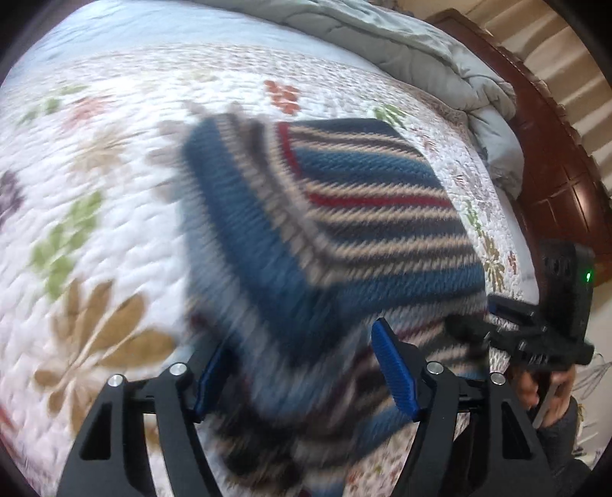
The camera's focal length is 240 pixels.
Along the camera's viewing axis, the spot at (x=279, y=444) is 12.2 cm out.
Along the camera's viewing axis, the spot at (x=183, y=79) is 21.3 cm out.
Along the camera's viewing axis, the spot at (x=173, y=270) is 14.5 cm out.
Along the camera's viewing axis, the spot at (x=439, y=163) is 39.6 cm out.
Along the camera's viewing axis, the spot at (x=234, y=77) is 25.3 cm out.
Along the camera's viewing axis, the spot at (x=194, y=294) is 14.4 cm out.
